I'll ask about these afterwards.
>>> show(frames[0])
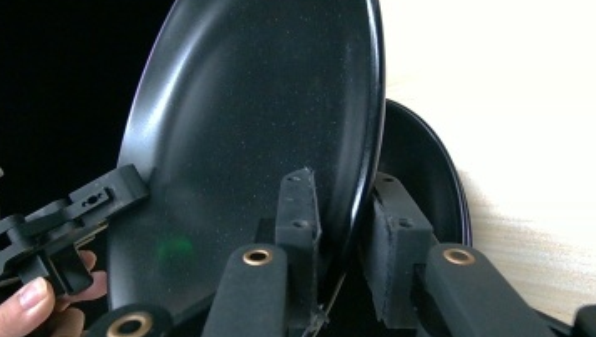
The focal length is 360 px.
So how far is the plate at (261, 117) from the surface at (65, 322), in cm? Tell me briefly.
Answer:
About 17.8 cm apart.
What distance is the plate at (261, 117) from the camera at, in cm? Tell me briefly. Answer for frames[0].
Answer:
It's roughly 16.5 cm from the lens.
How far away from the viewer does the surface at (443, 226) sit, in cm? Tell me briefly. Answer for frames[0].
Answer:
About 16.7 cm.
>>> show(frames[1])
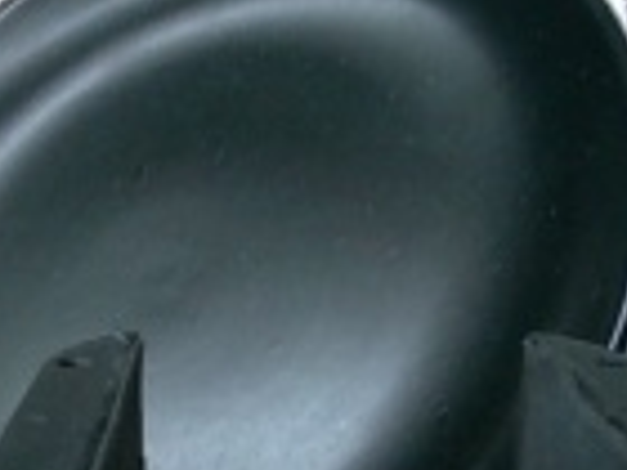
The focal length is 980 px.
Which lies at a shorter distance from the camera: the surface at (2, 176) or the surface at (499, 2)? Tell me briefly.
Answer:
The surface at (499, 2), by the look of it.
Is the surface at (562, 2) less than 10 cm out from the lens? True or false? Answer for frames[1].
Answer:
false
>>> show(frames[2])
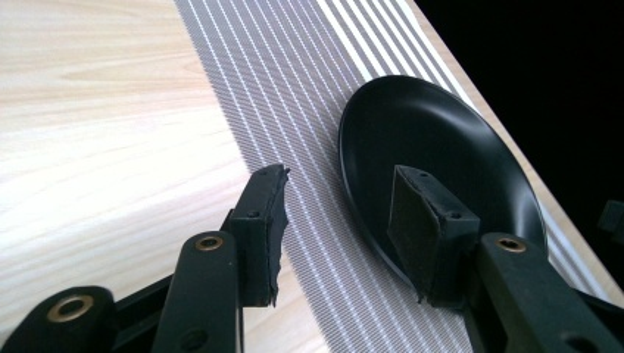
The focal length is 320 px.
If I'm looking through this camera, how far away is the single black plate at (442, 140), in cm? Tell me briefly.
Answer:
30.4 cm or so.
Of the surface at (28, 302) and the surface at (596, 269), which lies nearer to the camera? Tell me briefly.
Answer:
The surface at (28, 302) sits closer.
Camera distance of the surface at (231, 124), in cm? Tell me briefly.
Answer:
Estimated at 23.1 cm.
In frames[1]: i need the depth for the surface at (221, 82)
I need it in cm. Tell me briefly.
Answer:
25.1 cm.
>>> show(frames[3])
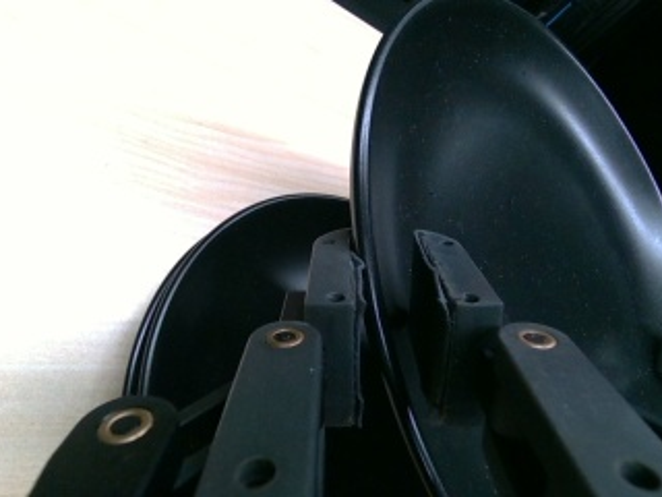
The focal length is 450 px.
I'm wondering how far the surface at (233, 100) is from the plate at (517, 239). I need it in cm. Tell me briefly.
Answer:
Around 19.9 cm, point to point.
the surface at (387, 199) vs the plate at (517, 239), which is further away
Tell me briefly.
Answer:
The plate at (517, 239) is further away.
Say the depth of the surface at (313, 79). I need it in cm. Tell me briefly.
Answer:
Looks like 36.9 cm.
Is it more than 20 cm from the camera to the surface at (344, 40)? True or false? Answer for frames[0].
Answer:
false
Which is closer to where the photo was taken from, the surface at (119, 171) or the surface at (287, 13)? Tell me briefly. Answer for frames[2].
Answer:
The surface at (119, 171), it seems.
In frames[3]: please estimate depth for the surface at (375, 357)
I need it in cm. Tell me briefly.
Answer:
Its depth is about 9.0 cm.
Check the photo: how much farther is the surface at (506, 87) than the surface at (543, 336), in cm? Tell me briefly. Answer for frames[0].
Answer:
Close to 15.7 cm.
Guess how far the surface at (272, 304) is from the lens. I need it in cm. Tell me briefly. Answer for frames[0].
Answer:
Around 5.8 cm.
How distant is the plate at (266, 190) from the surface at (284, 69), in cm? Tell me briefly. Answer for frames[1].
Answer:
Somewhere around 3.4 cm.
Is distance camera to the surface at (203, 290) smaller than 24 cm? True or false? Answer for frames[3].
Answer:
true
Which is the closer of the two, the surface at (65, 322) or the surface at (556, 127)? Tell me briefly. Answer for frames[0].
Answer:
Closer: the surface at (556, 127)
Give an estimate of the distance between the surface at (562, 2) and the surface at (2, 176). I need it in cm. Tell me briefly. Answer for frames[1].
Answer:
15.0 cm or so.
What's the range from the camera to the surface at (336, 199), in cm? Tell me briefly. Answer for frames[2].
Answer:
Roughly 24.0 cm from the viewpoint.
